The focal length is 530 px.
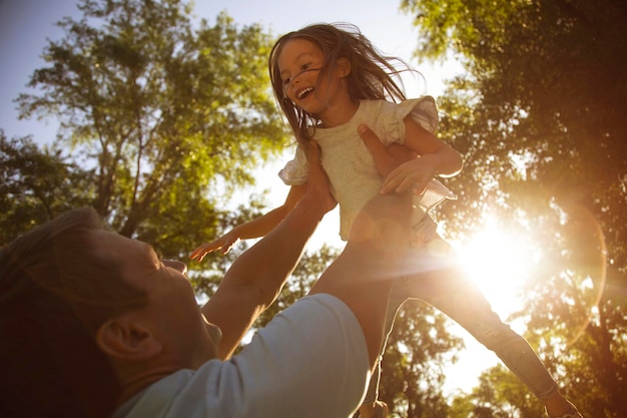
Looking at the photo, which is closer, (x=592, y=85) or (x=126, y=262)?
(x=126, y=262)

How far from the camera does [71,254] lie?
1.11m

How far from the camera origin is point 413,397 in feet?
82.3

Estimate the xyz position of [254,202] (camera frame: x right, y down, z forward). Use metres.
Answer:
(-2.15, -0.22, 19.27)

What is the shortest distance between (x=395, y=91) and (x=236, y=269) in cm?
201

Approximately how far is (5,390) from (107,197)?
18.0m

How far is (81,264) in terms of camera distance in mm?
1109

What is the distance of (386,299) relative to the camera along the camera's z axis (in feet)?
3.72

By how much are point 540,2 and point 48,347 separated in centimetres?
1025

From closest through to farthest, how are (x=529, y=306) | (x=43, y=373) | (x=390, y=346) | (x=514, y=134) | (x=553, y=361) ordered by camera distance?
(x=43, y=373) → (x=514, y=134) → (x=529, y=306) → (x=553, y=361) → (x=390, y=346)

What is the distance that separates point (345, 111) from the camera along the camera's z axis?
9.86 feet

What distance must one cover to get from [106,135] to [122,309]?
1822 centimetres

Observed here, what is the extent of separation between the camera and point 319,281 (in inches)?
47.8

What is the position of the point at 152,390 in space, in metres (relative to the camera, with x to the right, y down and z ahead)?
(-0.32, 0.36, 1.05)

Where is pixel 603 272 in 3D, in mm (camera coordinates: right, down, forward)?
(6618, 1440, 11984)

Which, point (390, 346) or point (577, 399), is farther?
point (390, 346)

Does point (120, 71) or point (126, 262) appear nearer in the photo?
point (126, 262)

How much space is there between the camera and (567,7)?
9.24 metres

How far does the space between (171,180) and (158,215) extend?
126 centimetres

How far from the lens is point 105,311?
3.58ft

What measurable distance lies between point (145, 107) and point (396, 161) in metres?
16.6

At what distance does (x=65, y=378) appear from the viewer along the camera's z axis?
103cm

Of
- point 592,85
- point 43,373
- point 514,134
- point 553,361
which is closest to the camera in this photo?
point 43,373
